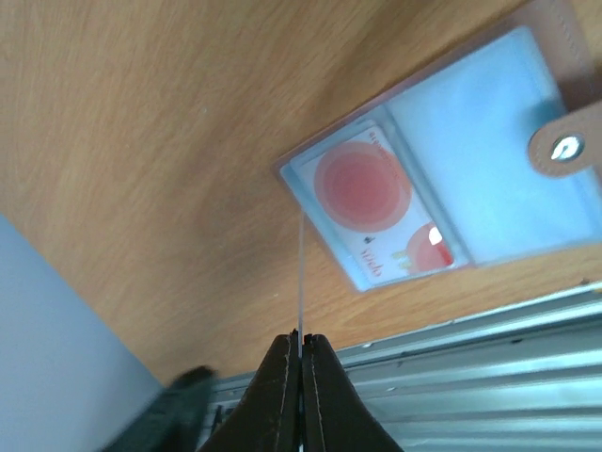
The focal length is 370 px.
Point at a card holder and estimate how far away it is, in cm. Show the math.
Position in the image: (419, 185)
Edges: (414, 75), (525, 255)
Size in the image = √((525 - 414)² + (255 - 75)²) = 211 px
Physical size ≈ 9.9 cm
Depth = focal length · physical size / size in the image = 370 · 9.9 / 211 = 17.4 cm
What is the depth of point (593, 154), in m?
0.127
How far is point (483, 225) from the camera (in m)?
0.177
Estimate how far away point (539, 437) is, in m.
0.239
